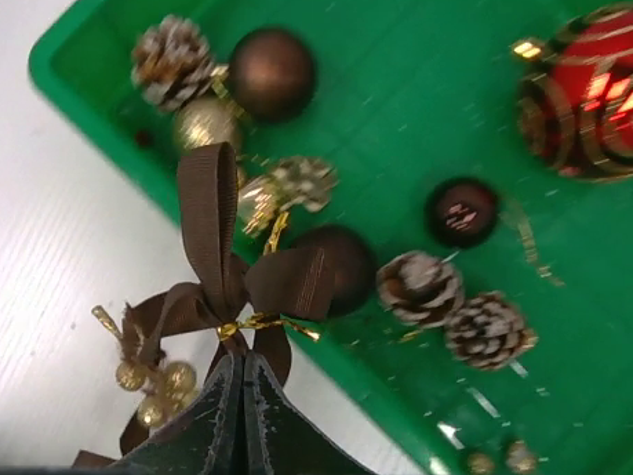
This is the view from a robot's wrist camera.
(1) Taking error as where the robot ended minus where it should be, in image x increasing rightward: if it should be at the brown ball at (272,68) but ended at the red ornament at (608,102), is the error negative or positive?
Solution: positive
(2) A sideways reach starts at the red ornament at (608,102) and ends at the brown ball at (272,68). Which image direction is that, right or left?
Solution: left
